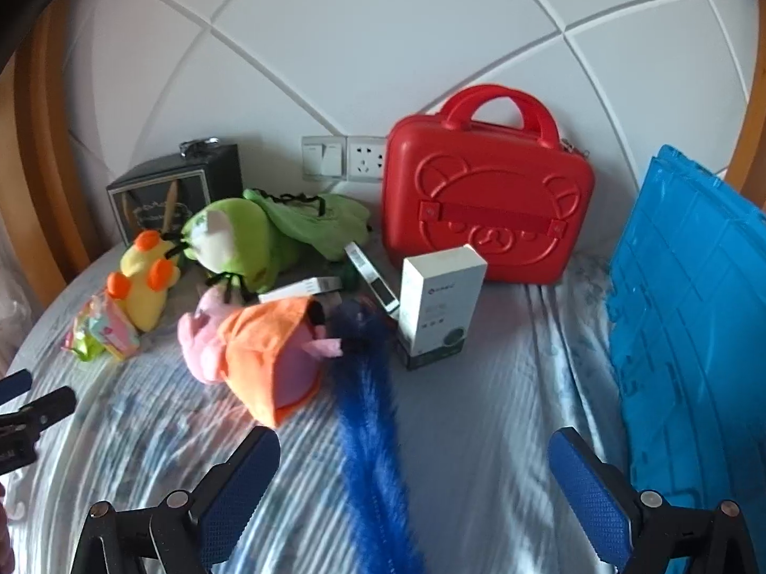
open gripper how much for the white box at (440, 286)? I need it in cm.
8 cm
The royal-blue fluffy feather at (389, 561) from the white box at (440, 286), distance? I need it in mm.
244 mm
